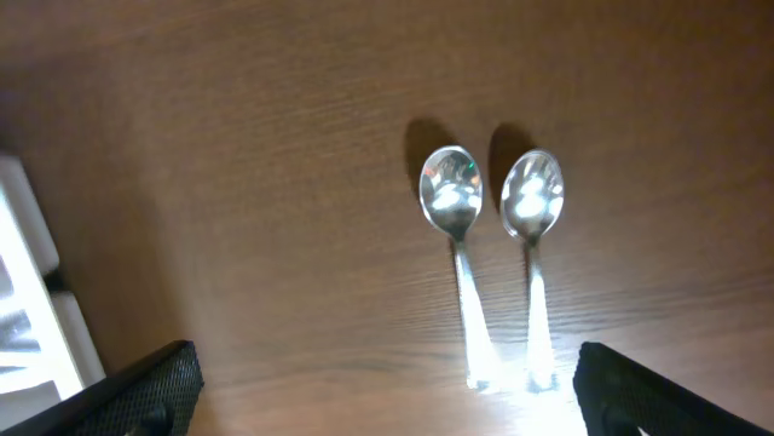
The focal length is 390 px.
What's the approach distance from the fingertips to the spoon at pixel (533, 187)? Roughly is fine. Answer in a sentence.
Along the gripper's pointing direction, the spoon at pixel (533, 187) lies ahead of the fingertips by 17 cm.
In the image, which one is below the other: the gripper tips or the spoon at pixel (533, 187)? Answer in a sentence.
In the image, the gripper tips are below the spoon at pixel (533, 187).
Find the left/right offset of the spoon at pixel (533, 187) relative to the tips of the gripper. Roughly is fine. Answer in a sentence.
The off-center distance of the spoon at pixel (533, 187) from the gripper centerline is 10 cm to the right.
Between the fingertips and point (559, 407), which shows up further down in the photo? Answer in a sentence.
Point (559, 407) is further down in the photo.
